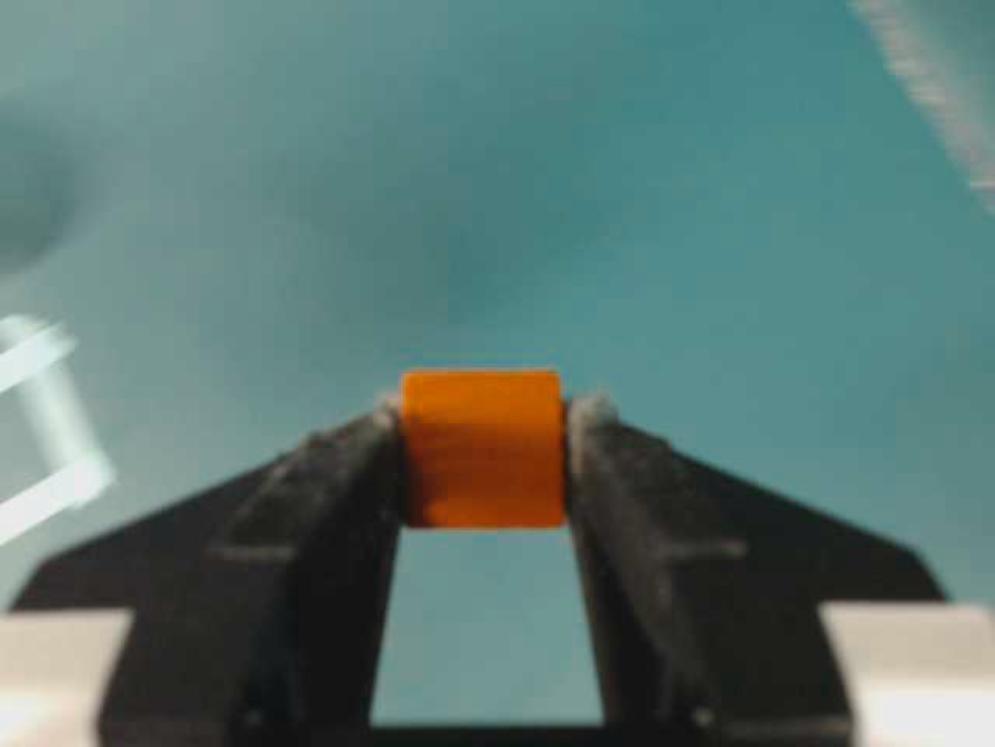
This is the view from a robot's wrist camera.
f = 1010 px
Could you tell me the width of the small orange cube in millimeters? Return JSON.
Answer:
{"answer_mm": 22}
Depth estimate for the small orange cube, please. Measure in millimeters. Return JSON.
Answer:
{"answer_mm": 138}
